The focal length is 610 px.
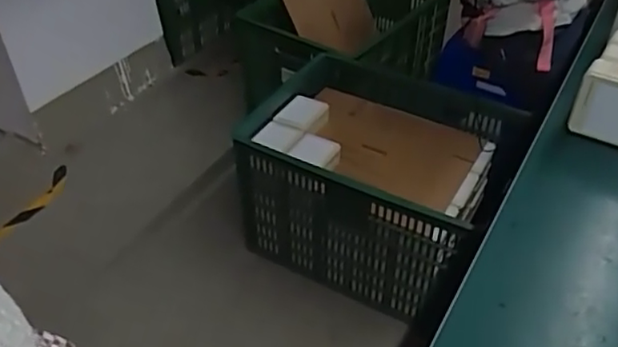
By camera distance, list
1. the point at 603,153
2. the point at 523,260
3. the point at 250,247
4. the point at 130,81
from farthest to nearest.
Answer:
the point at 130,81
the point at 250,247
the point at 603,153
the point at 523,260

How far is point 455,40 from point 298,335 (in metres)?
0.915

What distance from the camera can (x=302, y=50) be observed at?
1968 mm

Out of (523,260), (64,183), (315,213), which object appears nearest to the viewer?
(523,260)

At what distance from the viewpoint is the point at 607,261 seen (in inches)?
29.69

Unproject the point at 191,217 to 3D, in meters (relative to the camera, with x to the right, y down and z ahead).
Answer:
(-0.363, 0.135, 1.886)

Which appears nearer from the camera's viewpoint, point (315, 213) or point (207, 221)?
point (315, 213)

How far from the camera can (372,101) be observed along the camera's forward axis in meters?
1.823

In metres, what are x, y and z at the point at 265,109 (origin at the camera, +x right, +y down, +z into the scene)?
(-0.122, -0.177, 1.696)

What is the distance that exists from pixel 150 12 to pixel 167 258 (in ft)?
3.342

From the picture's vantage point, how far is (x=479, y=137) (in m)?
1.697

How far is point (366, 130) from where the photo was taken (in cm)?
180.5

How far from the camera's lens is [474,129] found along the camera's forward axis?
1.713m

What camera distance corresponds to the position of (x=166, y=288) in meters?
1.869

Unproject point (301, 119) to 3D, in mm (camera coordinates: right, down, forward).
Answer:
(-22, -157, 1764)

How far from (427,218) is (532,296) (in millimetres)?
624

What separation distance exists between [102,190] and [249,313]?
32.02 inches

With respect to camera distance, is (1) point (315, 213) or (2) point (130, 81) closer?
(1) point (315, 213)

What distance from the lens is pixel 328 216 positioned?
151.4cm

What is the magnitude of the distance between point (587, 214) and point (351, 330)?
2.846 feet

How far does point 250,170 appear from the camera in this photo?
61.99 inches

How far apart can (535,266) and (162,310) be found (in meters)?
1.333

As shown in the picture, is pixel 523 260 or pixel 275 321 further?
pixel 275 321
